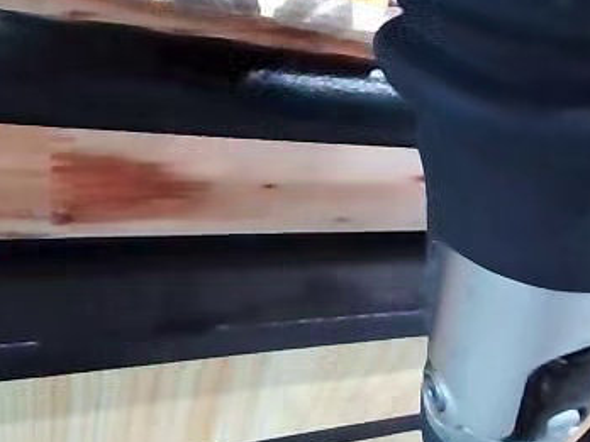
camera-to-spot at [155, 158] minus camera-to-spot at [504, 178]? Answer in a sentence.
Subtracting the depth of the spot at [504, 178] from that of the spot at [155, 158] gives 5.8 cm.
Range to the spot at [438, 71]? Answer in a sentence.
Relative to the camera, the spot at [438, 71] sits at a depth of 6.0 cm.
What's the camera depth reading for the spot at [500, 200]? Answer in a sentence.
Seen from the camera, the spot at [500, 200] lies at a depth of 6.4 cm.
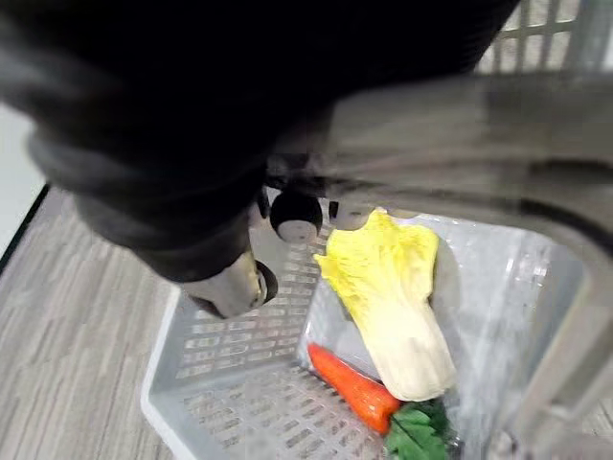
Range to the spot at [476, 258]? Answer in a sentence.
Relative to the camera, the spot at [476, 258] sits at a depth of 29.1 cm.
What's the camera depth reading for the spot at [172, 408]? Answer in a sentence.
Seen from the camera, the spot at [172, 408] lies at a depth of 26.0 cm.
